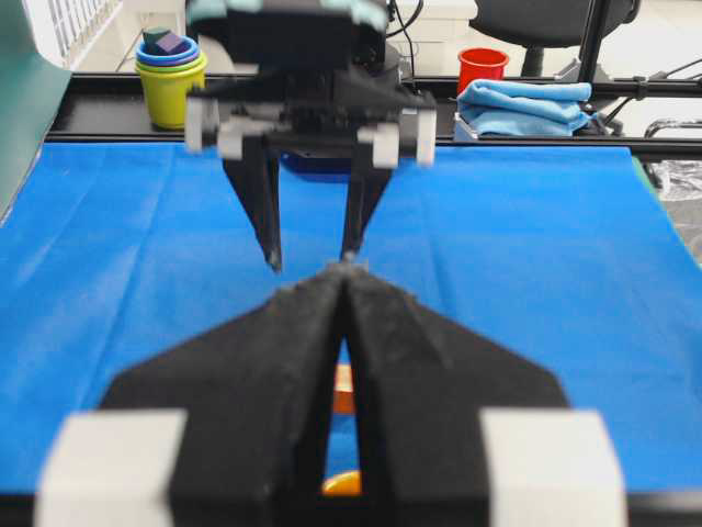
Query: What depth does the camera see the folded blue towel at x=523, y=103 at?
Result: approximately 66.4 cm
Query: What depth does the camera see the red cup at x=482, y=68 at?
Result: approximately 69.1 cm
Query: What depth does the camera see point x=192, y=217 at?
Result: approximately 56.6 cm
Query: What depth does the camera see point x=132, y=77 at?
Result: approximately 76.4 cm
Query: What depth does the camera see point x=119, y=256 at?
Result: approximately 52.0 cm
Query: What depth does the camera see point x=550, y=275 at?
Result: approximately 50.8 cm
